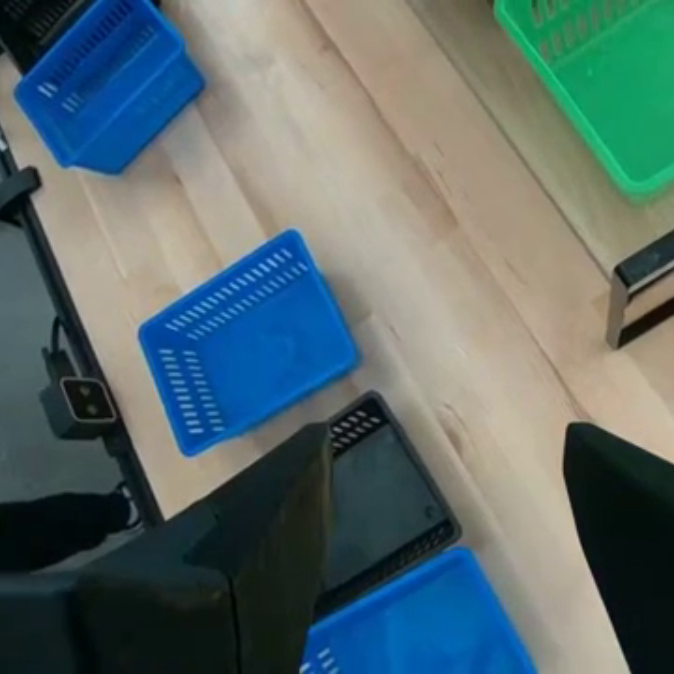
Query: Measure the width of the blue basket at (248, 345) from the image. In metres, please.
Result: Just about 0.155 m.
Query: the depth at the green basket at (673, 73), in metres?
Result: About 0.434 m.
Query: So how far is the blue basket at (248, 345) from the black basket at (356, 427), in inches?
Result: Estimated: 5.2 in.
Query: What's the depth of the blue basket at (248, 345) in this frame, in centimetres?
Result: It's about 51.2 cm away.
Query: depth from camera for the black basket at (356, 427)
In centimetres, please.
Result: Estimated at 44.6 cm.
